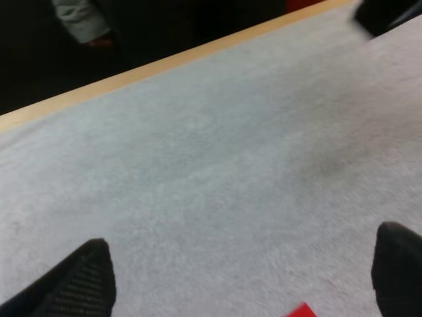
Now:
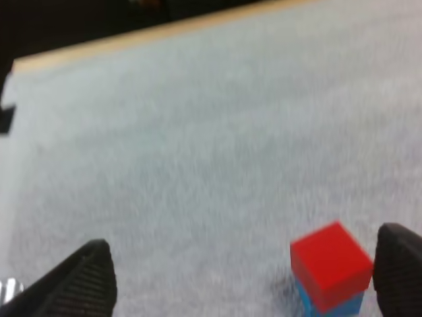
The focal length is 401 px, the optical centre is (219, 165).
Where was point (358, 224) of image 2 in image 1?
[326, 294]
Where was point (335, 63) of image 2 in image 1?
[292, 114]
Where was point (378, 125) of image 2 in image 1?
[336, 183]
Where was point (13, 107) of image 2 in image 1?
out of view
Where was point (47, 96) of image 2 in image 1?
[15, 172]
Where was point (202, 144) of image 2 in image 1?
[174, 217]
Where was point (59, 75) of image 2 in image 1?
[25, 147]
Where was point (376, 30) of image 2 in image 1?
[327, 74]
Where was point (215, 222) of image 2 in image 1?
[195, 305]
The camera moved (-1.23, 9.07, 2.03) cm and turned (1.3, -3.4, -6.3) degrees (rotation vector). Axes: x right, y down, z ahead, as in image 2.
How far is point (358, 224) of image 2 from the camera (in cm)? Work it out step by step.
In image 1: (326, 294)
Lens distortion: small
Without the rotation = (326, 294) rotated by (-1.3, 3.4, 6.3) degrees = (337, 319)
Shift in y = 319 − 224 = 95 px
Pixels from centre = 319 − 165 = 154 px
Depth = (focal length × move down − pixels from centre × move ahead) ÷ shift = (401 × 9.07 − 154 × 2.03) ÷ 95 = (3637.07 − 312.62) ÷ 95 = 3324.45 ÷ 95 = 35.0 cm
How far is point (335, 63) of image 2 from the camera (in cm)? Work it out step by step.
In image 1: (292, 114)
Lens distortion: small
Without the rotation = (292, 114) rotated by (-1.3, 3.4, 6.3) degrees = (321, 132)
Shift in y = 132 − 63 = 69 px
Pixels from centre = 132 − 165 = -33 px
Depth = (focal length × move down − pixels from centre × move ahead) ÷ shift = (401 × 9.07 − (-33) × 2.03) ÷ 69 = (3637.07 − (-66.99)) ÷ 69 = 3704.06 ÷ 69 = 53.7 cm
